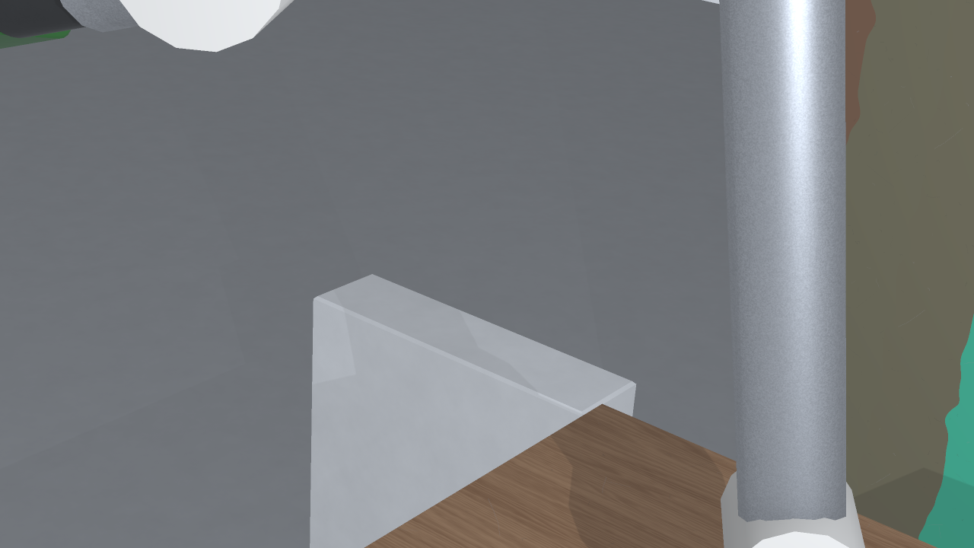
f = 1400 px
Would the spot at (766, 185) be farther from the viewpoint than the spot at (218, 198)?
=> no
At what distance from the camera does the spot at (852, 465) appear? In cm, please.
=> approximately 132.3 centimeters
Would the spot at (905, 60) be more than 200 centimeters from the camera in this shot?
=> no
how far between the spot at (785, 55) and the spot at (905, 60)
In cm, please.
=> approximately 62.0 centimeters
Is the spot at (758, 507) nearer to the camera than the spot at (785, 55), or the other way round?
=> the spot at (785, 55)
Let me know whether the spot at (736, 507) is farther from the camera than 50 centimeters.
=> yes
